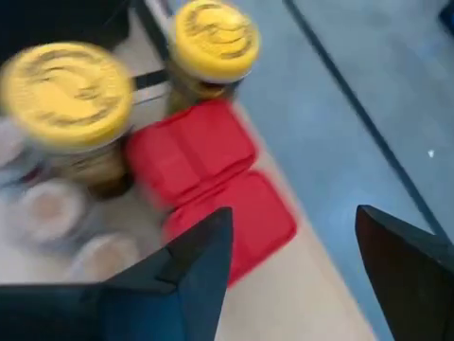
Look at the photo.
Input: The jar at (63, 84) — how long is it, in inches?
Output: 2.6 inches
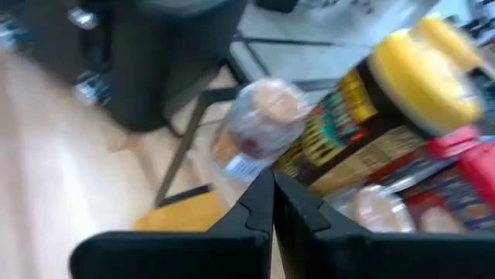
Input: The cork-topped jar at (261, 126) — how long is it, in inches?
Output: 2.5 inches
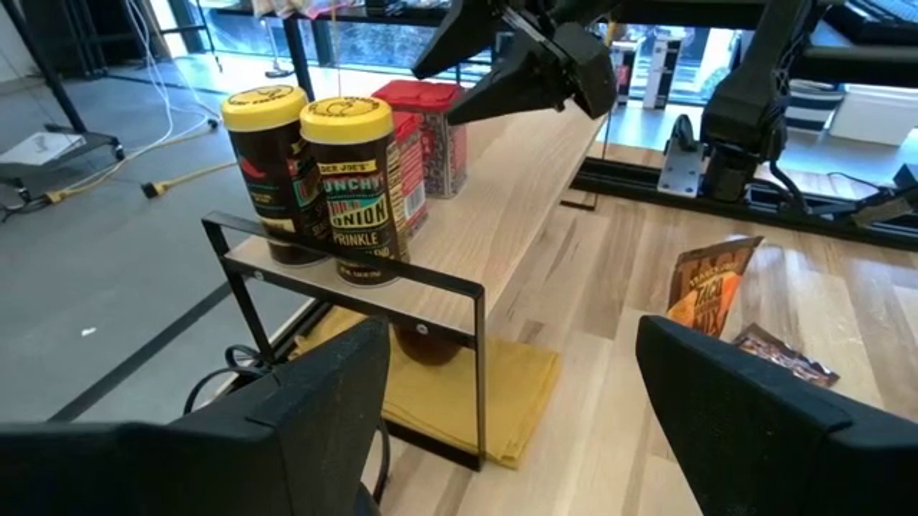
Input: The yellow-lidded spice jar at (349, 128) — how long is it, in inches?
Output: 3.6 inches
